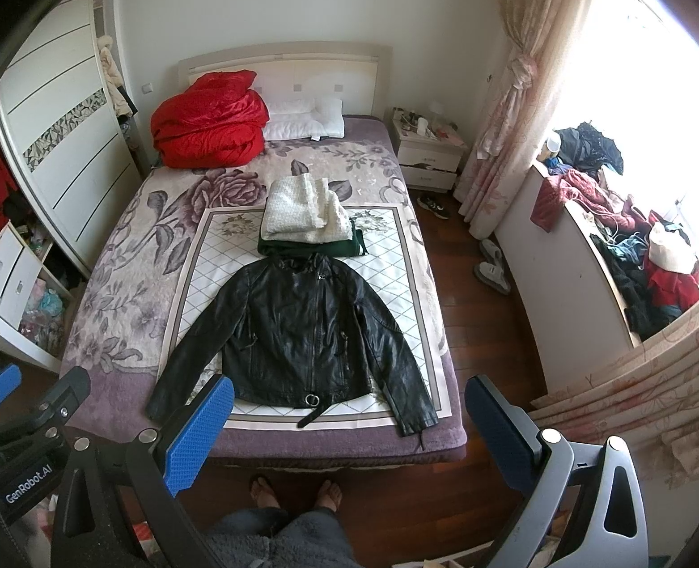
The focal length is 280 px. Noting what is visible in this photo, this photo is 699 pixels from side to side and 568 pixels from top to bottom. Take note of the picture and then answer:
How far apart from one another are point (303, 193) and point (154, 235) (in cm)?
68.6

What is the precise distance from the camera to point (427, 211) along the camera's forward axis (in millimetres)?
1732

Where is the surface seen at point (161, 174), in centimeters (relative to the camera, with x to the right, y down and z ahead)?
(-104.9, -62.6, 117.7)

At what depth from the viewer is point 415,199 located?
5.911ft

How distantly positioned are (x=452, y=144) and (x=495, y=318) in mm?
1124

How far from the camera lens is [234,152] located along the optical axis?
45.09 inches

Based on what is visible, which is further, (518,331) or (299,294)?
(518,331)

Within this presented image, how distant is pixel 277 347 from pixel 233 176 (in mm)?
903

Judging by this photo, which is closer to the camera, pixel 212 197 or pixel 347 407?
pixel 347 407

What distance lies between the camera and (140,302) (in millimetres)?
758

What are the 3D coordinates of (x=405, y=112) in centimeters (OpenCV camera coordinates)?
(38.4, -117.9, 158.4)

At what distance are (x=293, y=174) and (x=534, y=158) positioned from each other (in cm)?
125.6

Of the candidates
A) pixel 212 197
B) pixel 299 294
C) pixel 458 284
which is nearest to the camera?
pixel 299 294

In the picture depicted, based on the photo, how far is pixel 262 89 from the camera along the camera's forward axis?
134.9 centimetres

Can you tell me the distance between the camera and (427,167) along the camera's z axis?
65.99 inches

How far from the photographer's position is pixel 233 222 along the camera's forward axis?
0.990 meters

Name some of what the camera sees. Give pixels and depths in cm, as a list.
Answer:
- folded white knit (307, 210): 84.3 cm
- folded green garment (347, 249): 90.6 cm
- bed (128, 270): 82.7 cm

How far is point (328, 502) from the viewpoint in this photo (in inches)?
30.25
